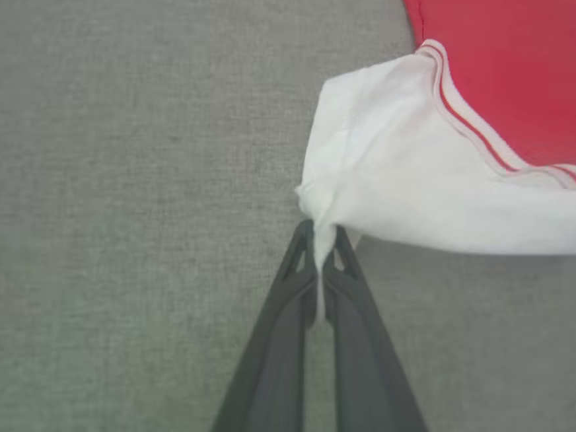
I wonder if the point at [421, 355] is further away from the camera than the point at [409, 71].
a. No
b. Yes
a. No
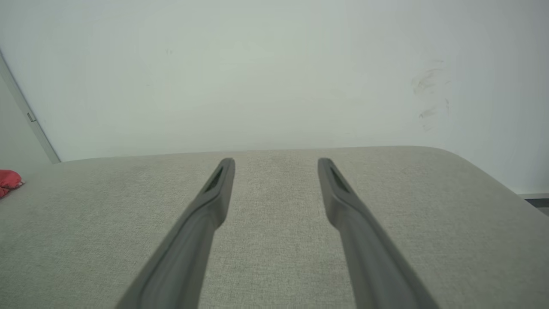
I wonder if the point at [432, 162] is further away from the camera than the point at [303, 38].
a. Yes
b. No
b. No
